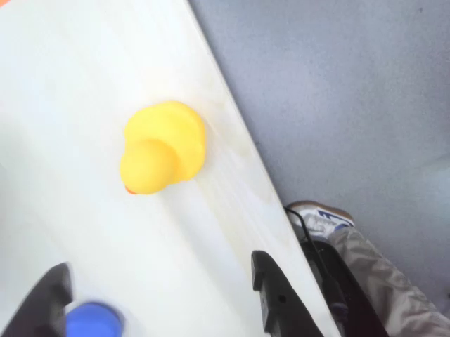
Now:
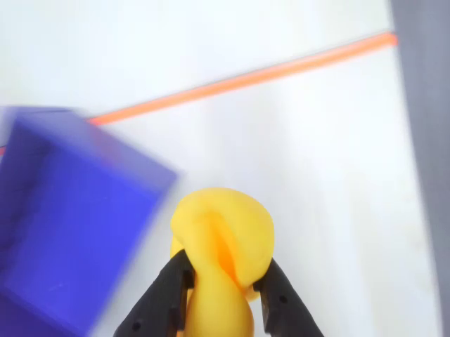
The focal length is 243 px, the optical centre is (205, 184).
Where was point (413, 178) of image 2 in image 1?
[229, 99]
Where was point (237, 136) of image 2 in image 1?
[38, 84]
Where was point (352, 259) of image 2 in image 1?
[188, 195]
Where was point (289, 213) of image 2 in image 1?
[117, 162]
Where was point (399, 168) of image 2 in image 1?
[213, 91]
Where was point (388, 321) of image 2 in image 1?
[235, 248]
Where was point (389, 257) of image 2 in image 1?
[222, 185]
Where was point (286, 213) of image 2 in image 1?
[114, 163]
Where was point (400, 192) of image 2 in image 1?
[220, 116]
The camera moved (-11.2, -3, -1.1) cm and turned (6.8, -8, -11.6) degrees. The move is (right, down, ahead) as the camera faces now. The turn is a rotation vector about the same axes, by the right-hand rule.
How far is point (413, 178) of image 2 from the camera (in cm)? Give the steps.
Match in image 1: (229, 99)
Lens distortion: small
With the camera's turn undone = (229, 99) rotated by (-6.8, 8, 11.6) degrees = (276, 138)
Shift in x = 276 - 413 = -137 px
Pixels from centre = 276 - 205 = 71 px
Depth = (focal length * move right - pixels from centre * move ahead) / shift = (243 * (-11.2) - 71 * (-1.1)) / (-137) = (-2721.6 - (-78.1)) / (-137) = -2643.5 / (-137) = 19.3 cm
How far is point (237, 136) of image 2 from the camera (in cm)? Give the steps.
Match in image 1: (38, 84)
Lens distortion: small
With the camera's turn undone = (38, 84) rotated by (-6.8, 8, 11.6) degrees = (107, 98)
Shift in x = 107 - 237 = -130 px
Pixels from centre = 107 - 205 = -98 px
Depth = (focal length * move right - pixels from centre * move ahead) / shift = (243 * (-11.2) - (-98) * (-1.1)) / (-130) = (-2721.6 - 107.8) / (-130) = -2829.4 / (-130) = 21.8 cm
